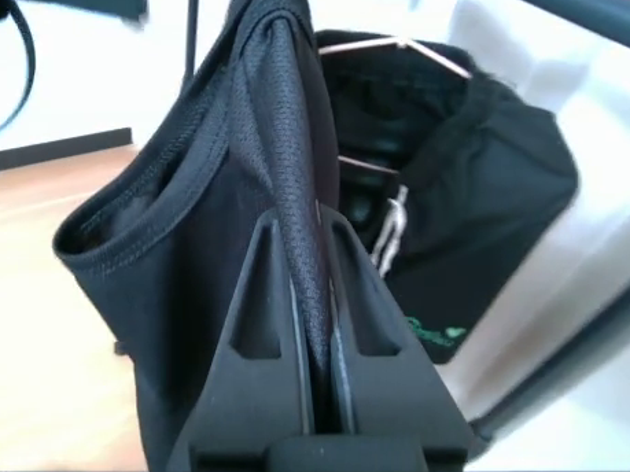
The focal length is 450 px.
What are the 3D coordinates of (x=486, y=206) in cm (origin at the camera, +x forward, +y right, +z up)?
(46.5, 17.1, 3.0)

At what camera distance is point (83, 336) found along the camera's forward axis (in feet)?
3.920

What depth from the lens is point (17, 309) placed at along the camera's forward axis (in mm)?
1188

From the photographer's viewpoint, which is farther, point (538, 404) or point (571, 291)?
point (571, 291)

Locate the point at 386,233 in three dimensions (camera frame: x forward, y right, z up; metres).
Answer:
(0.470, 0.073, 0.002)

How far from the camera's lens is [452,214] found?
46.2cm

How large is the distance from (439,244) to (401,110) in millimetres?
149

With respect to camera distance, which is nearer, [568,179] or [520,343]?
[568,179]

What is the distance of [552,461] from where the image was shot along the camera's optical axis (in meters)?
0.698

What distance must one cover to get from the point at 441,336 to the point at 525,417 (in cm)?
21.9

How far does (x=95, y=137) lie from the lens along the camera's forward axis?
5.422 feet

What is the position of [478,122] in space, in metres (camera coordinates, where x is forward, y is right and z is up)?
(0.417, 0.146, 0.102)

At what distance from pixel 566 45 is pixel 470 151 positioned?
6.11 inches

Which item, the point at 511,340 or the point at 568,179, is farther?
the point at 511,340

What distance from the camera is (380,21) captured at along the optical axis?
0.626 metres

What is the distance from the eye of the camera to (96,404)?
42.81 inches

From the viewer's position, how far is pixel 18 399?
103.2cm

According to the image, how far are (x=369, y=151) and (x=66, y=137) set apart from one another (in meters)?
1.526

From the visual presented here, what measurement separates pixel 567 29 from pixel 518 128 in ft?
0.430

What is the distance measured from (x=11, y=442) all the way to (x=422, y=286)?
1039 mm

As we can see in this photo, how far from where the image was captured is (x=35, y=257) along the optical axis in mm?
1318
